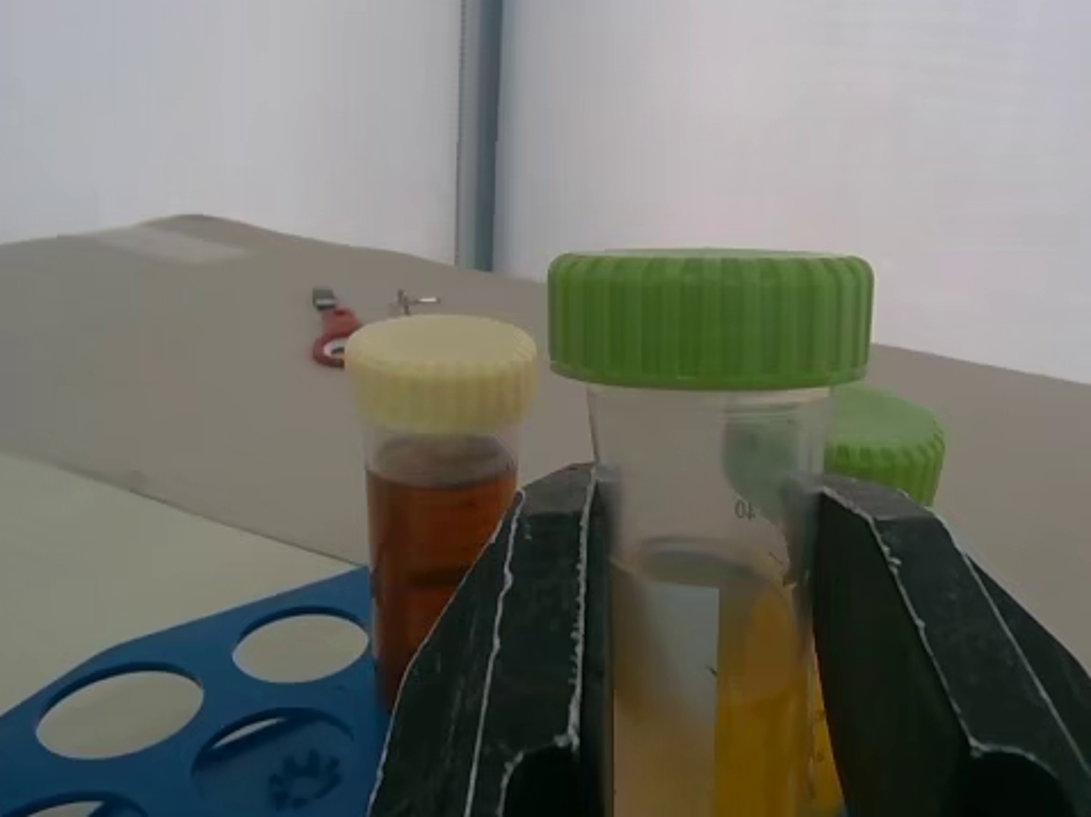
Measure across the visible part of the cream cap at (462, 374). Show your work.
Real size ≈ 3.2 cm
Edge pixels: (348, 374), (535, 374)
Apparent size = 535 - 348 = 187 px
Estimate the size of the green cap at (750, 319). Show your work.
Real size ≈ 3.0 cm
Edge pixels: (551, 319), (868, 319)
Apparent size = 868 - 551 = 317 px
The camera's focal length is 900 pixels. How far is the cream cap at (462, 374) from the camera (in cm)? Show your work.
Distance = focal length * real size / apparent size = 900 * 3.2 / 187 = 15.4 cm
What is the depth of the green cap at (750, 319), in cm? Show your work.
Distance = focal length * real size / apparent size = 900 * 3.0 / 317 = 8.5 cm
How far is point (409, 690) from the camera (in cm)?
6.4
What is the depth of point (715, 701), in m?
0.09
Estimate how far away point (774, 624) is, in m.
0.09
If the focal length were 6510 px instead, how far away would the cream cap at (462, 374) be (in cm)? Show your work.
Distance = focal length * real size / apparent size = 6510 * 3.2 / 187 = 111.4 cm
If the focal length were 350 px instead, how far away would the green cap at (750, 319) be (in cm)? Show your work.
Distance = focal length * real size / apparent size = 350 * 3.0 / 317 = 3.3 cm
